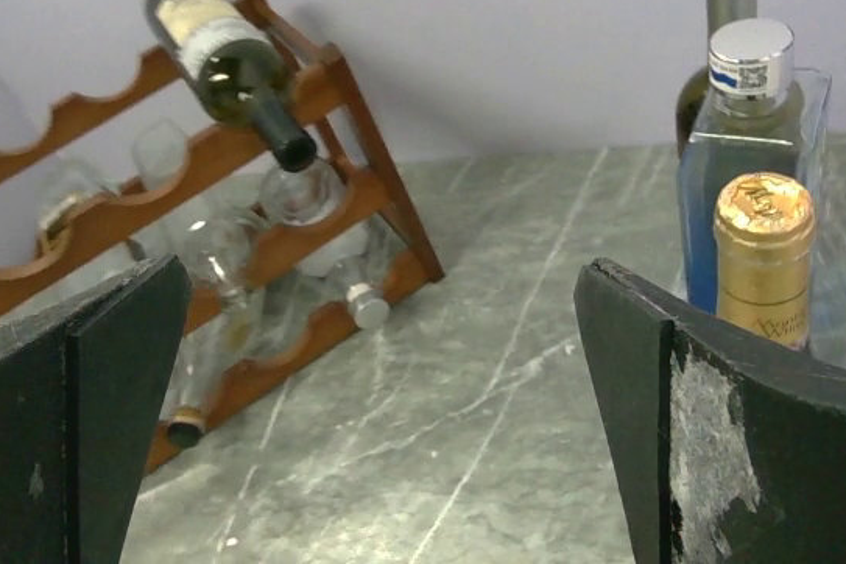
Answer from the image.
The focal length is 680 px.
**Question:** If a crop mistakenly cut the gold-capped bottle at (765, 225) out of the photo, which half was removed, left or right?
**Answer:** Right.

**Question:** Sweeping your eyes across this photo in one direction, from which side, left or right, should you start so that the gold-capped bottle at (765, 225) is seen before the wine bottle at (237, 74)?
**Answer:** Right.

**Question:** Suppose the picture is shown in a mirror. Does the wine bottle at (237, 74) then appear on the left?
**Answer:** No.

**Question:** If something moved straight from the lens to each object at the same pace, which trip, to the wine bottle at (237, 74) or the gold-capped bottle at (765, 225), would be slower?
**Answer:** The wine bottle.

